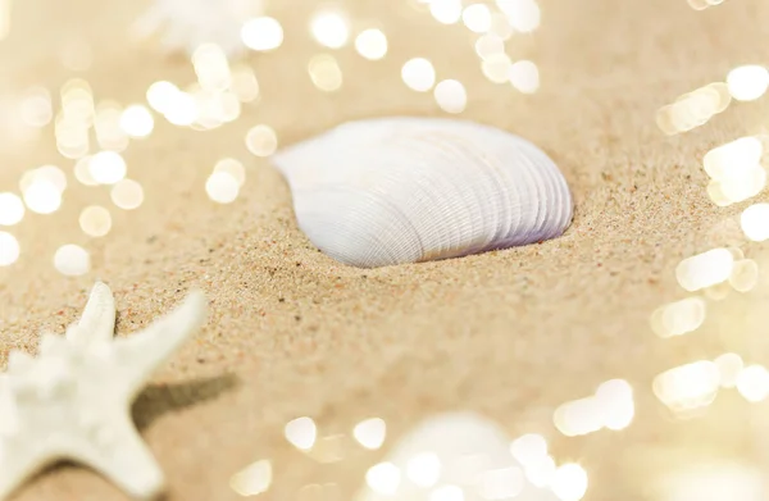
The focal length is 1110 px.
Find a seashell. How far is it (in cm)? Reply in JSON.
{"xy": [422, 190], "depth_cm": 19.7}
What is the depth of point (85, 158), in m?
0.254
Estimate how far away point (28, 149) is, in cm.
26.3
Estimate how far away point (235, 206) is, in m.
0.223
